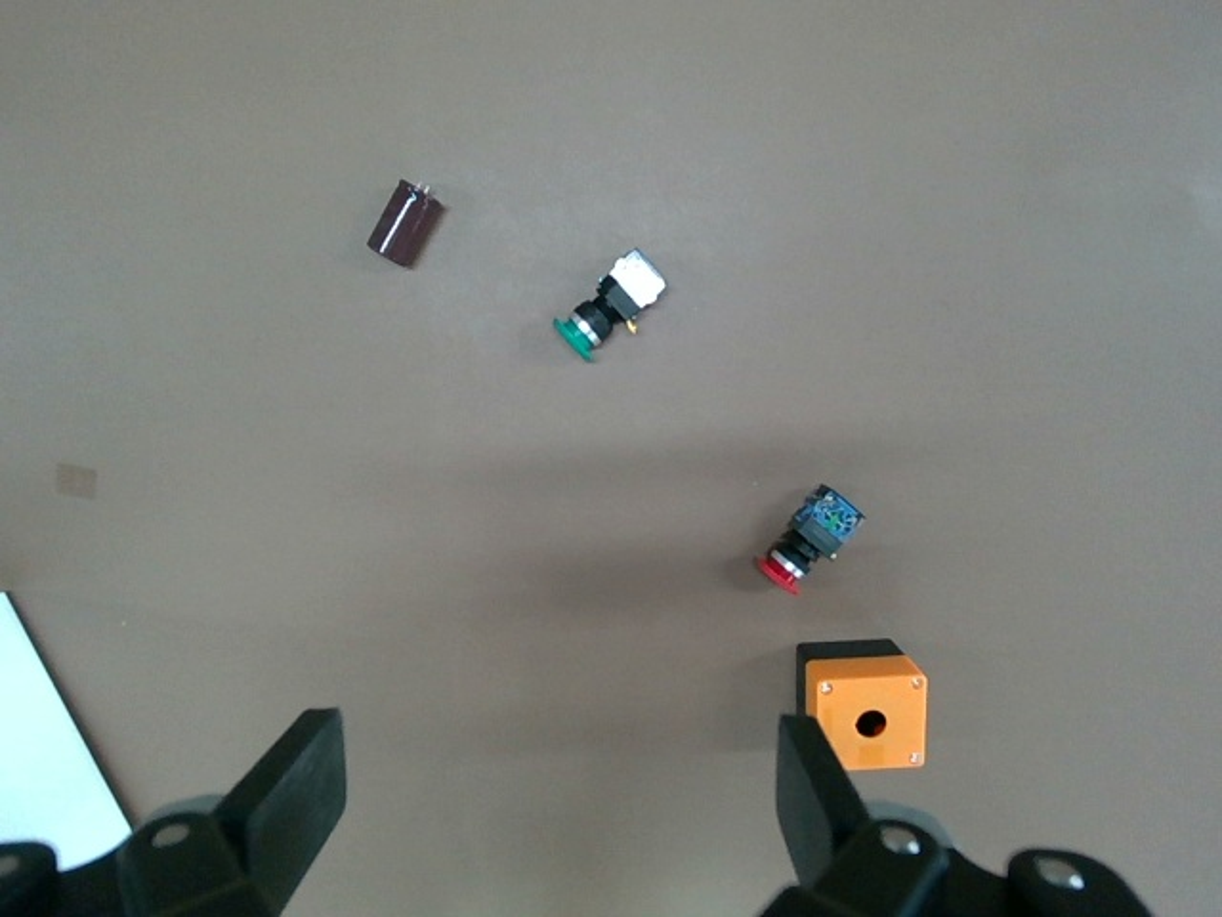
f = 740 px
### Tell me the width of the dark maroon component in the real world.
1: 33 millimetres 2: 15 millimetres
1

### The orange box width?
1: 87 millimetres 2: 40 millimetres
1

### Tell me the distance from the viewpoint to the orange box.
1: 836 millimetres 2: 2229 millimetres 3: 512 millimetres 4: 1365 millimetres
3

